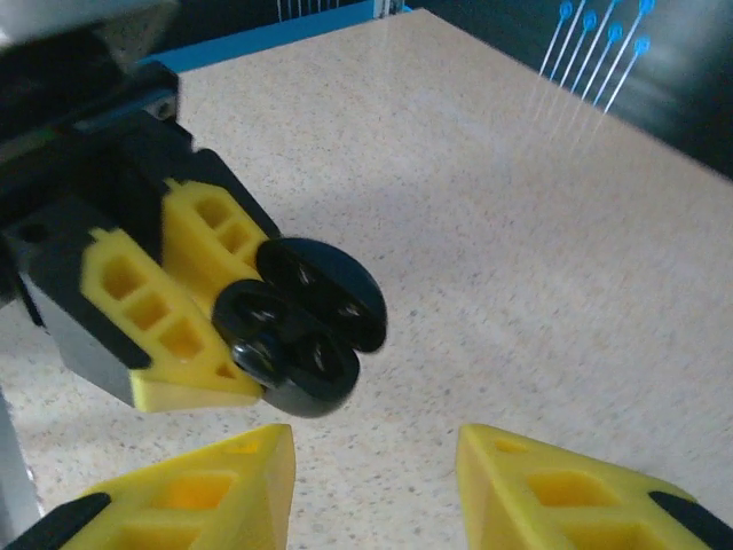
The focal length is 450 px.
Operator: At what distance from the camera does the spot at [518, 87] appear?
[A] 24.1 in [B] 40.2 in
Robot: A
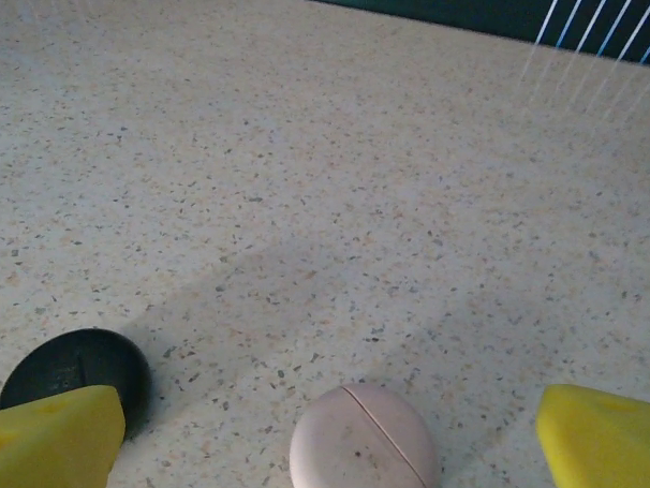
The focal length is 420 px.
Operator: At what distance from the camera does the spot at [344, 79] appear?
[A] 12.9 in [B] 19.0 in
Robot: A
